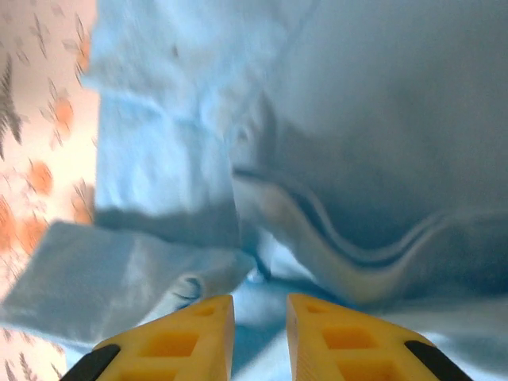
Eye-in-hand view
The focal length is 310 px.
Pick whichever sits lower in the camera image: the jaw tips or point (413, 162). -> The jaw tips.
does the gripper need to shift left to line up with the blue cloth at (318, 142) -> No.
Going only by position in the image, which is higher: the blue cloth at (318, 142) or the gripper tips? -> The blue cloth at (318, 142).
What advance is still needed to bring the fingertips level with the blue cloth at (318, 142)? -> About 5cm.
